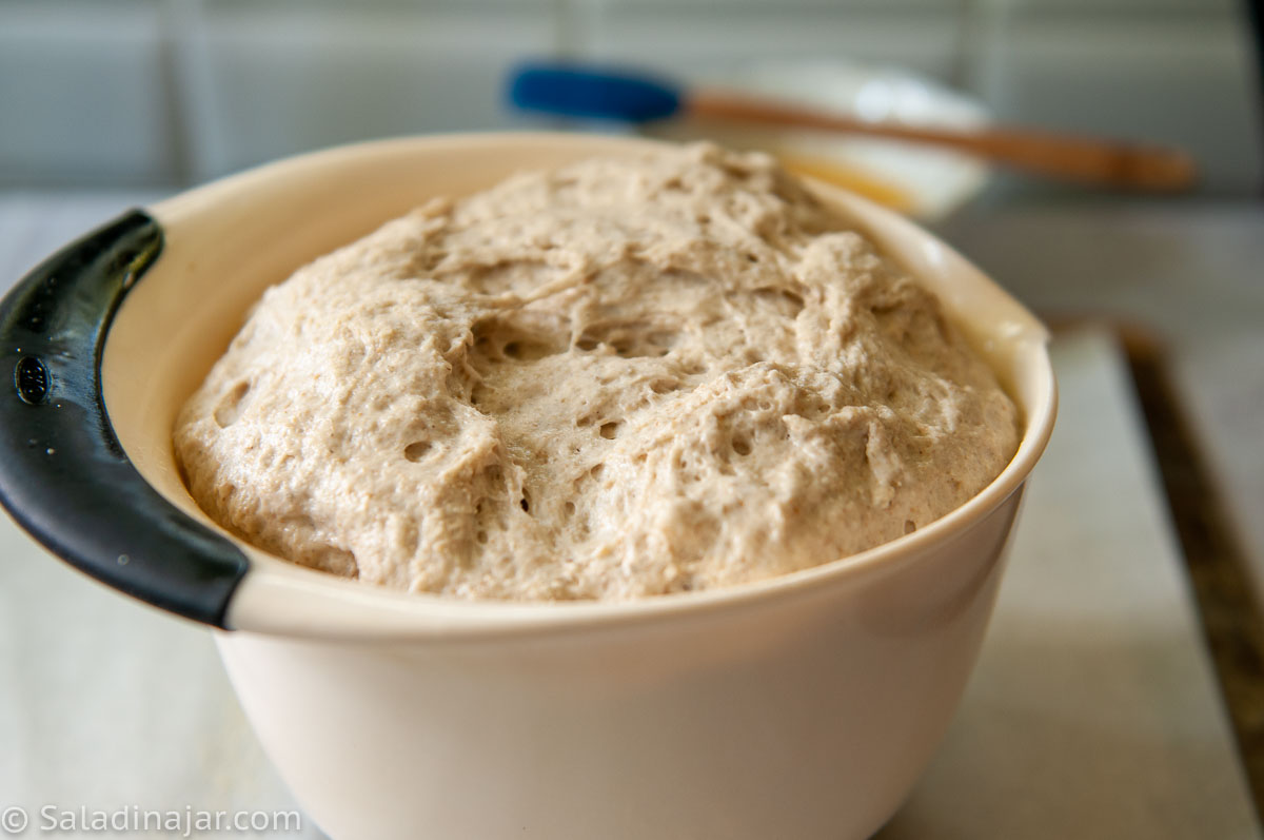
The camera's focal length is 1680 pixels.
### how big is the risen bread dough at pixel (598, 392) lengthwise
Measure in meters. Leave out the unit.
0.192

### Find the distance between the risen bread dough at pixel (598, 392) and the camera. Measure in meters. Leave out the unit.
0.404

